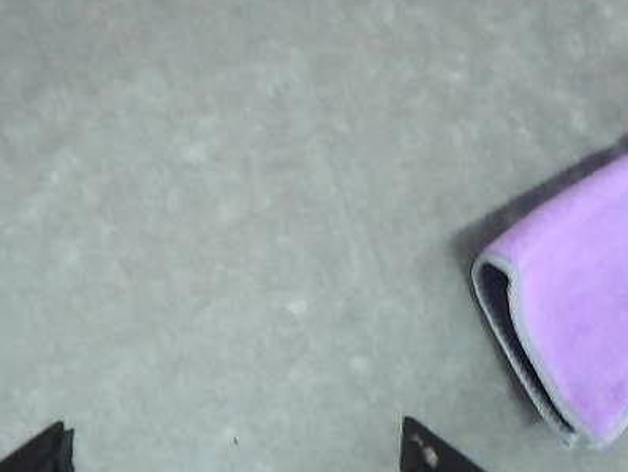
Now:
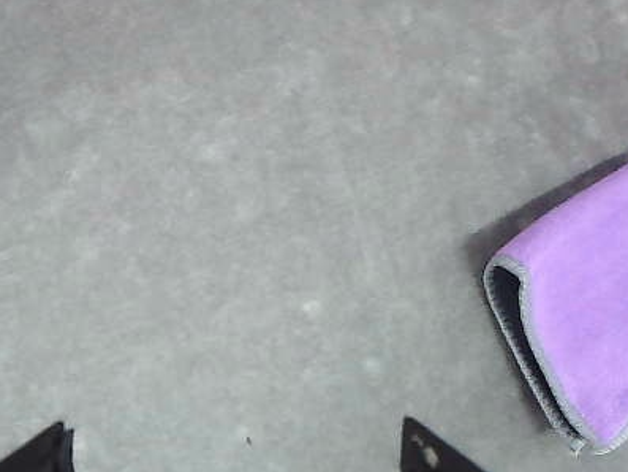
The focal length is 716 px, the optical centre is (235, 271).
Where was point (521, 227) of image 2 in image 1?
[508, 223]
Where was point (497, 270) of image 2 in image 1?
[485, 267]
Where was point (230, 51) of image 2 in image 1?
[210, 50]
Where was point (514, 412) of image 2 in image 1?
[504, 408]
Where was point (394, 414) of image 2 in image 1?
[382, 412]
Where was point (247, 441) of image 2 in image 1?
[234, 441]
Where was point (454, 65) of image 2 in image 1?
[438, 61]
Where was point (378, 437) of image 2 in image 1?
[366, 436]
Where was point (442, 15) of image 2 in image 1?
[424, 10]
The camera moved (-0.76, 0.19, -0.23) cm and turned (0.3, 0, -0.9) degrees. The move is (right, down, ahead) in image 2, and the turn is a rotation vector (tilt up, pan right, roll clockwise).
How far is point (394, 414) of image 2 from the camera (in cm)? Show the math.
In image 1: (382, 412)
Lens distortion: small
With the camera's turn undone = (382, 412) rotated by (-0.3, 0, 0.9) degrees = (380, 418)
Shift in x = 380 - 394 = -14 px
Pixels from centre = 380 - 235 = 145 px
Depth = (focal length * move right - pixels from centre * move ahead) / shift = (716 * (-0.76) - 145 * (-0.23)) / (-14) = (-544.16 - (-33.35)) / (-14) = -510.81 / (-14) = 36.5 cm
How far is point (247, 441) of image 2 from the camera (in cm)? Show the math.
In image 1: (234, 441)
Lens distortion: small
With the camera's turn undone = (234, 441) rotated by (-0.3, 0, 0.9) degrees = (231, 445)
Shift in x = 231 - 247 = -16 px
Pixels from centre = 231 - 235 = -4 px
Depth = (focal length * move right - pixels from centre * move ahead) / shift = (716 * (-0.76) - (-4) * (-0.23)) / (-16) = (-544.16 - 0.92) / (-16) = -545.08 / (-16) = 34.1 cm
